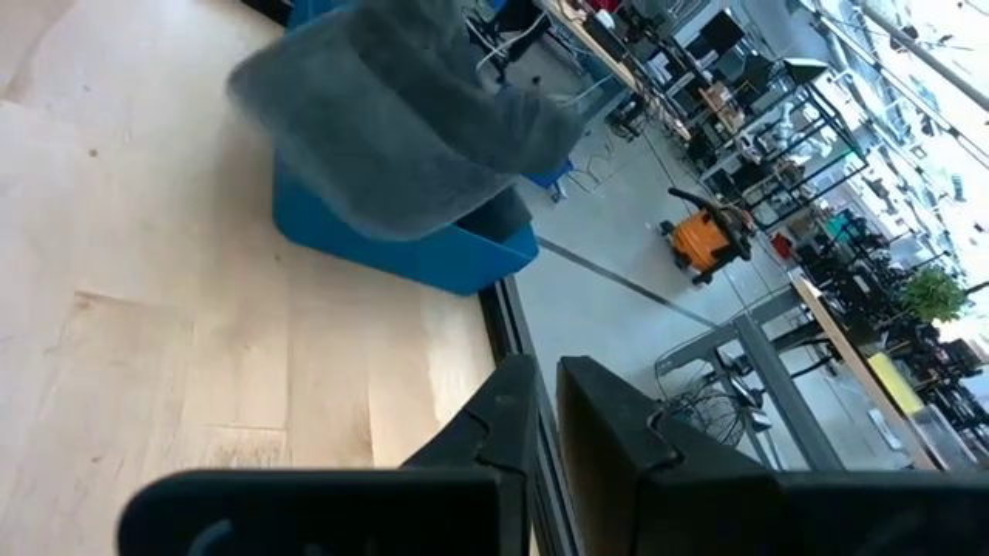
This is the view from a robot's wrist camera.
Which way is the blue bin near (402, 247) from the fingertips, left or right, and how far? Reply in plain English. The sideways correction needed to align the end effector with the blue bin near (402, 247) is 2.9 in to the left.
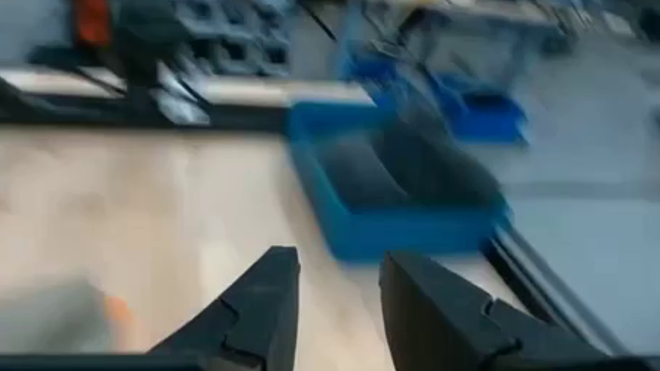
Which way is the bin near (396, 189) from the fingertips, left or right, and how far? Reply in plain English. The sideways correction needed to align the end effector with the bin near (396, 189) is 3.9 in to the right.
